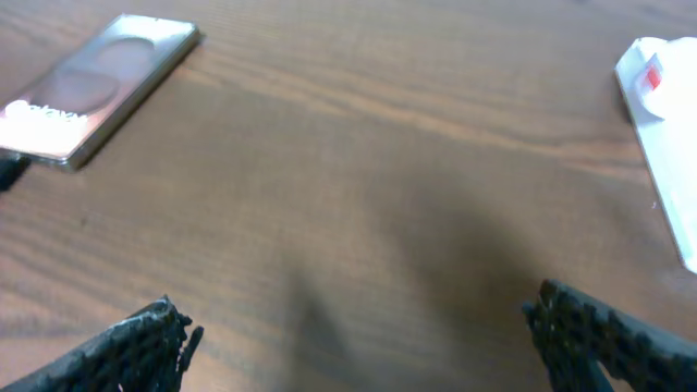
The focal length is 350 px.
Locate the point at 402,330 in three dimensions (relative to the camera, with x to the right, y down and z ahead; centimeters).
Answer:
(2.6, 6.2, 16.2)

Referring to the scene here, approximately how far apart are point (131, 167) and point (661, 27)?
47.3 centimetres

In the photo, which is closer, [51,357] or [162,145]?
[51,357]

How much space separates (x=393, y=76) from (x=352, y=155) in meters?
0.09

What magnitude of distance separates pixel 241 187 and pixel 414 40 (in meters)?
0.20

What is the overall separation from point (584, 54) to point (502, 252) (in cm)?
22.9

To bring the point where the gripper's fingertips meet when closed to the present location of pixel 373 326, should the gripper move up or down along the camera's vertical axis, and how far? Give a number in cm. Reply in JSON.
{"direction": "down", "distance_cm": 2.6}

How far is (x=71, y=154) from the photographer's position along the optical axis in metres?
0.21

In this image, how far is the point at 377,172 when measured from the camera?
8.55 inches

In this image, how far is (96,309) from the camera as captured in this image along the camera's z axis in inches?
6.38

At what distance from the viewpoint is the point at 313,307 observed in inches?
6.56

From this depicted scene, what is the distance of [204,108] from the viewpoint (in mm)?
246

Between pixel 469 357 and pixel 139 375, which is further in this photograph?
pixel 469 357

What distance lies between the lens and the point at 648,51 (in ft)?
0.79

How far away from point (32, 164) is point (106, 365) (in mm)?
206

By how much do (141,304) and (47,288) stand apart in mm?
47

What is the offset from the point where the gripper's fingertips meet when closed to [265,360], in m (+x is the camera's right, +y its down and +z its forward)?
(-0.034, 0.037, 0.057)

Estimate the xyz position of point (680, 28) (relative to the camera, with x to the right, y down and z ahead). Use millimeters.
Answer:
(321, -158, 337)

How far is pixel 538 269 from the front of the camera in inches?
7.18

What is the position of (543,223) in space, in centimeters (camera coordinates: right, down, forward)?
(11.3, 1.7, 19.9)

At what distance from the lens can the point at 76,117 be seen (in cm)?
22.8

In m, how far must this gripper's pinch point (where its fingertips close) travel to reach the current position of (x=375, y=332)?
0.07

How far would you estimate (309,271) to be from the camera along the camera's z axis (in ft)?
0.58

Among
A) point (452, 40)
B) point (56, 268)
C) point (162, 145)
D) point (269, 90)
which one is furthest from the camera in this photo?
point (452, 40)

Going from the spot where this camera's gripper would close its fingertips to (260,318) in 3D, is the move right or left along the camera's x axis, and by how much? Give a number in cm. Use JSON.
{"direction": "left", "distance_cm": 3.9}

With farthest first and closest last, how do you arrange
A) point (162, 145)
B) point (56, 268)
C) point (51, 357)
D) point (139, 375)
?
point (162, 145), point (56, 268), point (51, 357), point (139, 375)
